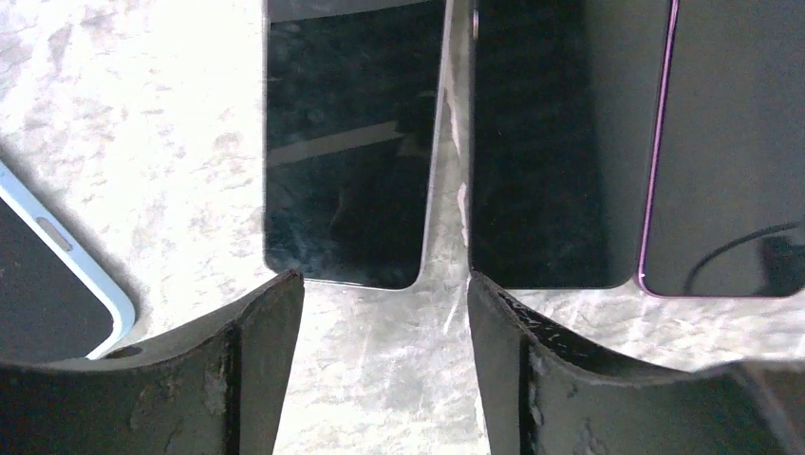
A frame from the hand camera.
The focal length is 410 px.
How far is the phone at column 65, row 307 from the end of the gripper fingers (inches)?
Answer: 6.0
